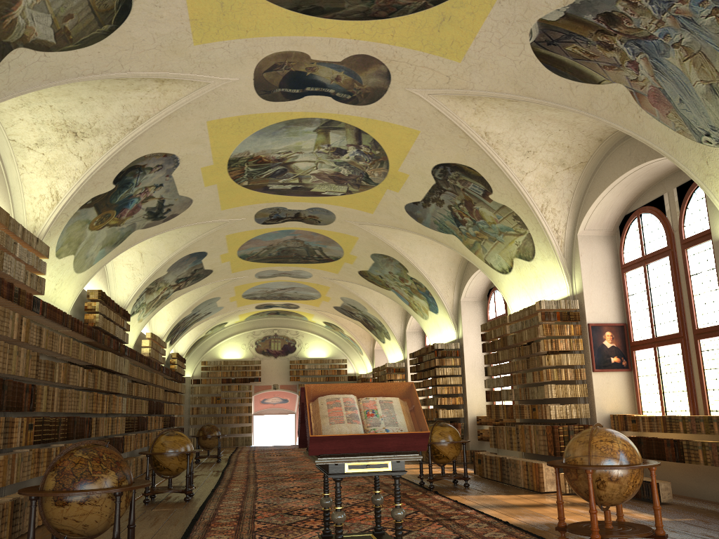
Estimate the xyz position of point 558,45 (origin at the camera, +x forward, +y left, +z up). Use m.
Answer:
(9.06, -2.90, 3.43)

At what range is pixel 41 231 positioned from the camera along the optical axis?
460 inches

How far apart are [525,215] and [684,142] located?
467 cm

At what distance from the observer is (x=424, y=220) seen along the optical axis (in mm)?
16826

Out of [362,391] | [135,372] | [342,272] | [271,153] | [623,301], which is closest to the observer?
[362,391]

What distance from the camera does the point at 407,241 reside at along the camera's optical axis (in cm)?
1956

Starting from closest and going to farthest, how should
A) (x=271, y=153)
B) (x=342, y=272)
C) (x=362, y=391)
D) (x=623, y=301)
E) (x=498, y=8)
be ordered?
1. (x=362, y=391)
2. (x=498, y=8)
3. (x=623, y=301)
4. (x=271, y=153)
5. (x=342, y=272)

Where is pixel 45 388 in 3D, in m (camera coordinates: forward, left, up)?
(11.36, 5.73, -1.94)

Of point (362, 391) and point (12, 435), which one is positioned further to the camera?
point (12, 435)

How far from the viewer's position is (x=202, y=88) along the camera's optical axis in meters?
10.7

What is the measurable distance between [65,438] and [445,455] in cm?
790

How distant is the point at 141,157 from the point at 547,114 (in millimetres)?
7740

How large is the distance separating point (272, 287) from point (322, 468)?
22235mm

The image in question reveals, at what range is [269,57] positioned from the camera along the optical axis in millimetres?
10300

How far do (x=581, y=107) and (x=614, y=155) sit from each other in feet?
8.08

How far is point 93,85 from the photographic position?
989 centimetres

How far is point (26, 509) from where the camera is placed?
9.30 m

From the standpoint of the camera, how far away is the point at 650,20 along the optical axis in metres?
7.92

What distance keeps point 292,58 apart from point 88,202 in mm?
5155

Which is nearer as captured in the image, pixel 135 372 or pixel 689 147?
pixel 689 147

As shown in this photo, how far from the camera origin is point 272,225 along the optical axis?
1948 cm

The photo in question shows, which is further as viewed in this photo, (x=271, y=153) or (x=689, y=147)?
(x=271, y=153)

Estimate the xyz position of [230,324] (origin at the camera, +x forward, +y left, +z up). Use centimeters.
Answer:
(3691, 764, -253)
